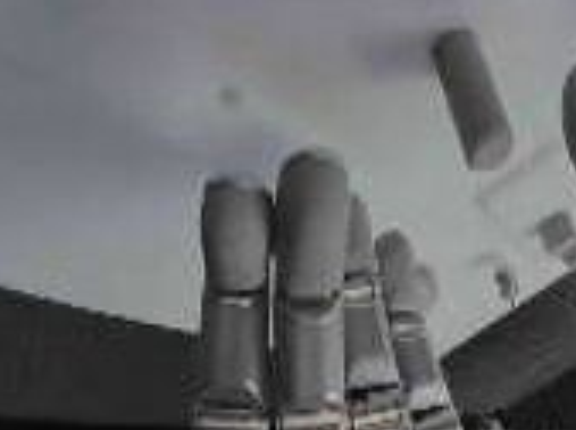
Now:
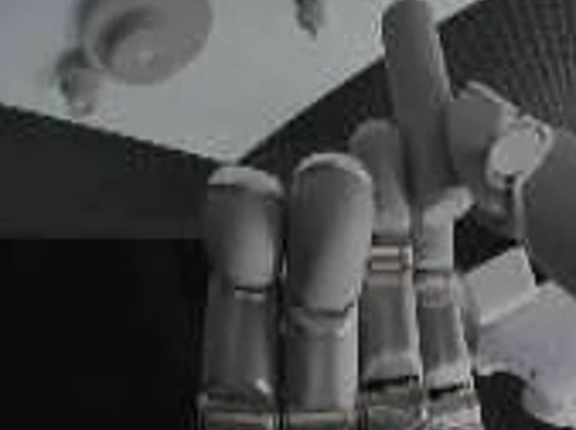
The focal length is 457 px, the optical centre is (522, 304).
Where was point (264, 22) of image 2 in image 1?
[467, 281]
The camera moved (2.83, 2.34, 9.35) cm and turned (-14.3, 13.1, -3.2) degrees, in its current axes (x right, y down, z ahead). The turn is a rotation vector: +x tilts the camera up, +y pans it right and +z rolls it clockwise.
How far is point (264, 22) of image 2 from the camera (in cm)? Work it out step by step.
Same point in image 1: (467, 281)
Lens distortion: too large to triangulate
Depth ≈ 20.0 cm
